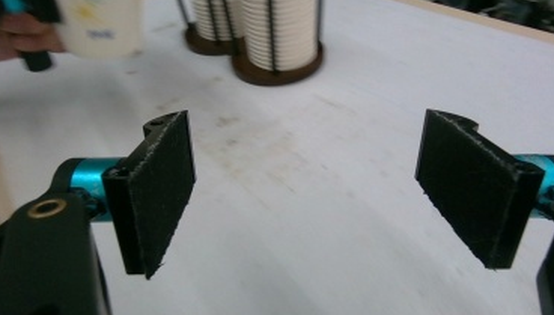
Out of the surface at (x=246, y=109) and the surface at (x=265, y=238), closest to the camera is the surface at (x=265, y=238).
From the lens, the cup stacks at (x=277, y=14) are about 29.6 cm away.
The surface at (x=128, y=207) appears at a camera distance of 7.1 cm.
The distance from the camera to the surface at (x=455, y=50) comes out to 35.6 cm.
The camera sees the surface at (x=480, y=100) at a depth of 29.3 cm.
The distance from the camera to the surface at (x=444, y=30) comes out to 38.8 cm.
